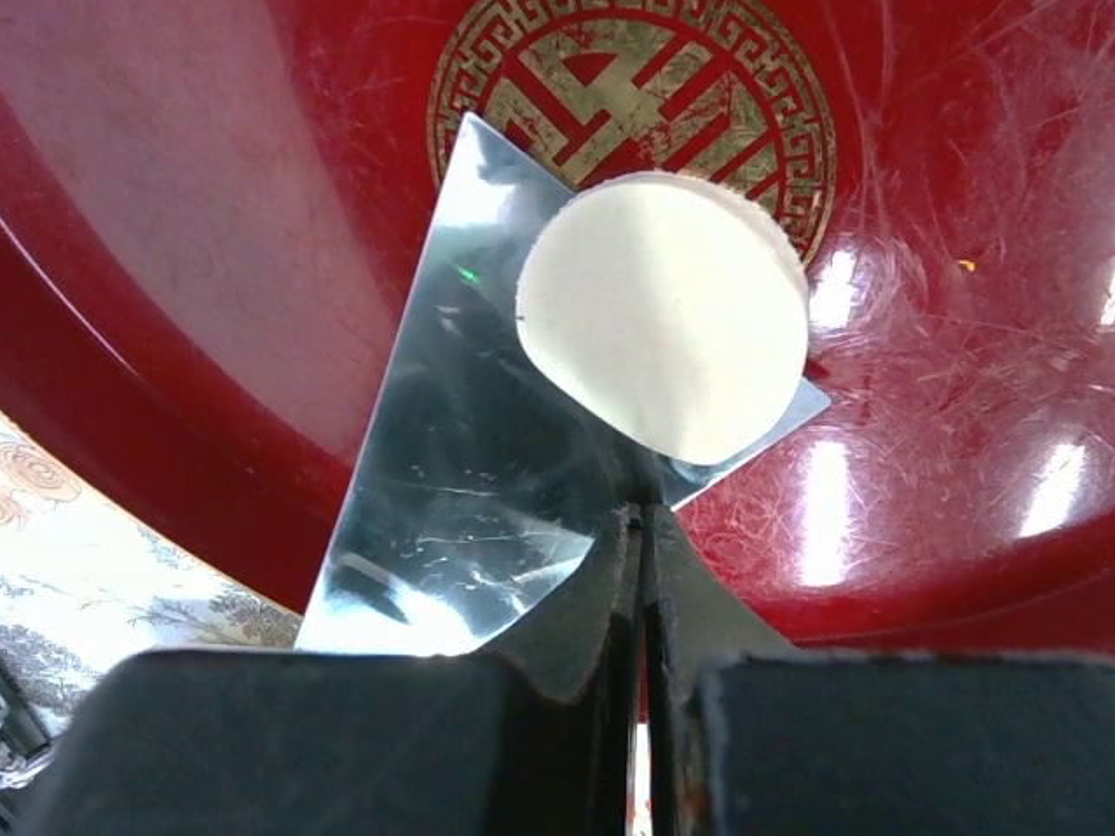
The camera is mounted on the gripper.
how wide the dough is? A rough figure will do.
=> 5 cm
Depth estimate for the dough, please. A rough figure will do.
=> 12 cm
